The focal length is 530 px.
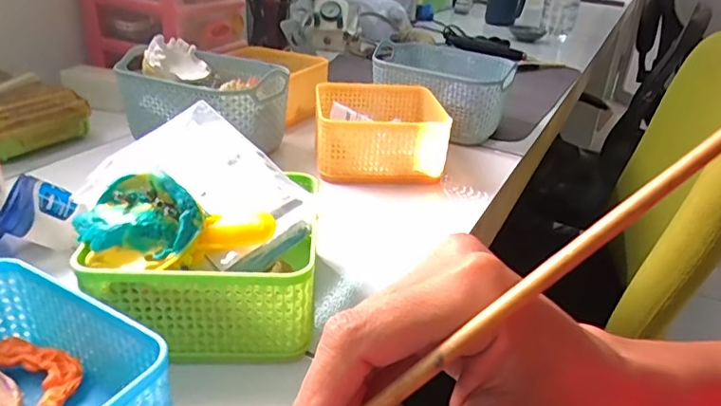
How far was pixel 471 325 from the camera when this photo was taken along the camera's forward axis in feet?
0.493

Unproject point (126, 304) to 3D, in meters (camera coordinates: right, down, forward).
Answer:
(-0.125, 0.054, 0.286)

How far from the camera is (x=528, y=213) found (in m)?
1.426

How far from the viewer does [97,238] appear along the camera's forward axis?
28.9 centimetres

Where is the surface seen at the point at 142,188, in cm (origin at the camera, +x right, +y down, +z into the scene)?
(-12.7, -0.9, 31.1)

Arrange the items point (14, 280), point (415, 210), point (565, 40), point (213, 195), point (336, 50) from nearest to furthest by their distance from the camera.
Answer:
point (14, 280) < point (213, 195) < point (415, 210) < point (336, 50) < point (565, 40)

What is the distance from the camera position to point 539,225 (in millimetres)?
1443

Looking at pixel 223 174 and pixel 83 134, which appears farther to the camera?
pixel 83 134

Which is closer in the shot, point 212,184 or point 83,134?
point 212,184

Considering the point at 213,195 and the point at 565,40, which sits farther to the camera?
the point at 565,40

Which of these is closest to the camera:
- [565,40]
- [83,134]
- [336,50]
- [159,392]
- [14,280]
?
[159,392]

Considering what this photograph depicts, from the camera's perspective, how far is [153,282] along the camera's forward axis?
280 millimetres

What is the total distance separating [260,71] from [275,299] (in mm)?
359

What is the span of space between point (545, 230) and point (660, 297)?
2.954ft

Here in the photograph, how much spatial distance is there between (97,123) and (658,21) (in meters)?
2.181

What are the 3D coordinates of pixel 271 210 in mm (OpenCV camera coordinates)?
(-57, 5, 341)

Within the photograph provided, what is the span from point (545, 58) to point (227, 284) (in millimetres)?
1225

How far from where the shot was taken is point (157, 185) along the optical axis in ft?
1.001

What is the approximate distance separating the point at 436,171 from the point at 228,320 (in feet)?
0.971

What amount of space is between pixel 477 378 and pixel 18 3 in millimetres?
777

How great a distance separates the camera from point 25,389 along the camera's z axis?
0.874ft

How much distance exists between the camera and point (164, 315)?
292mm

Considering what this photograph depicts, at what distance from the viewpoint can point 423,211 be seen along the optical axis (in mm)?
523
